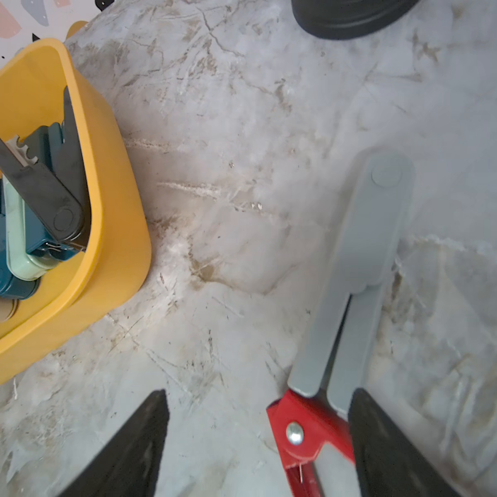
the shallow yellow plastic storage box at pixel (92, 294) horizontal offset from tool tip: left by 11.1 cm
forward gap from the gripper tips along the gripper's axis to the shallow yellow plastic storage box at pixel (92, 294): 8.6 cm
